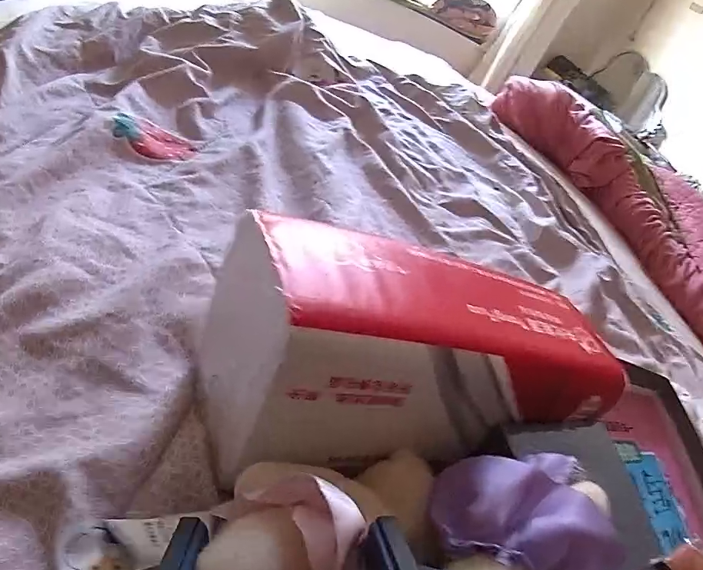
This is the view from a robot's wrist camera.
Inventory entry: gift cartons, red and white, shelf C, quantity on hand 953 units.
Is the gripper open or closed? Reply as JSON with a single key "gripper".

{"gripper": "open"}

From this vantage point, how far off is the red-and-white carton seen at <373, 348>, in centimeters? Just the number.

13.0

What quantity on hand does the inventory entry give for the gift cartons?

953 units

how much behind the point at <414, 514> is the point at <468, 320>
Report lengths in centimeters. Just the number.

2.7

The pink ribbon seen at <335, 562>: more than 4 centimeters from the lens or not? (yes/no)

Yes.

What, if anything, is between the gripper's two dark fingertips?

A plush-looking item with a pink ribbon

From this vantage point, how far off is the point at <300, 268>, in centimeters? Just the number.

13.8

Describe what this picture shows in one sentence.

A red and white box lies on a rumpled, pale purple-grey bedspread, with plush-looking items with pink and purple fabric in front of it and a pink quilt off to the right.

